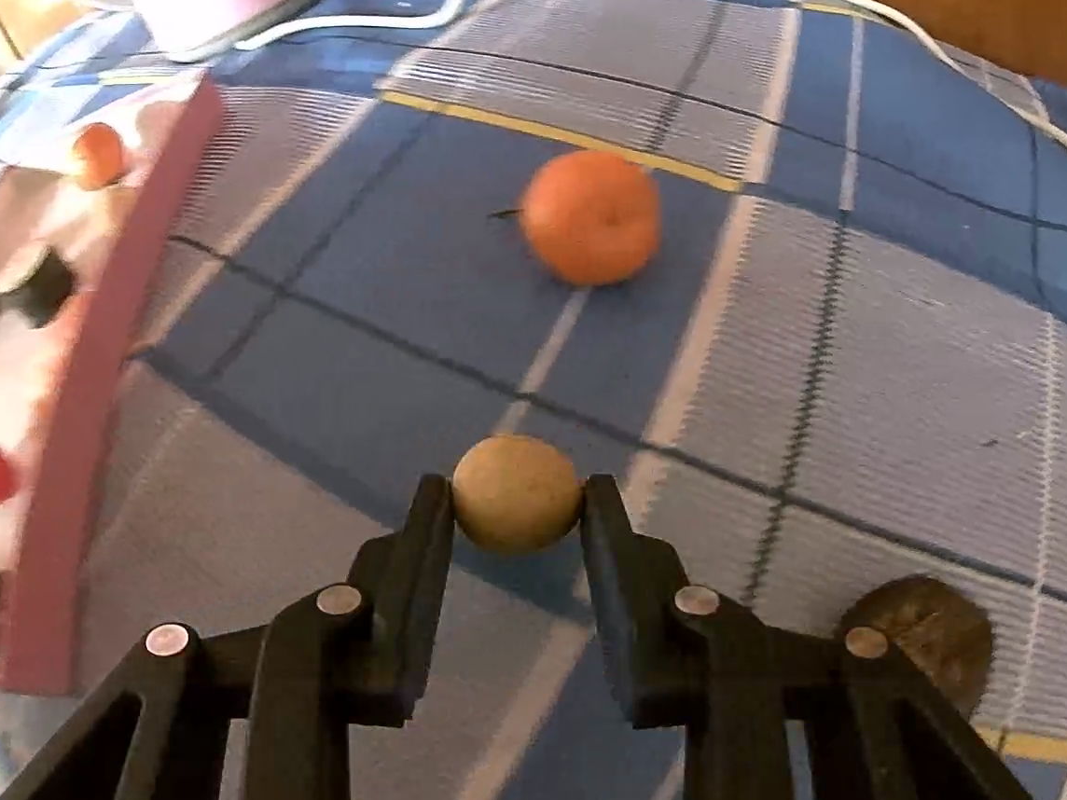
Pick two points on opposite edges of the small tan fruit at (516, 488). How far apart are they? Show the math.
Physical size ≈ 2.5 cm
Opposite edges: (504, 553), (526, 435)
Size in pixels = √((526 − 504)² + (553 − 435)²) = 120 px
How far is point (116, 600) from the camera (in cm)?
13.0
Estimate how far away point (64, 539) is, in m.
0.128
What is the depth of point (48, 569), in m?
0.118
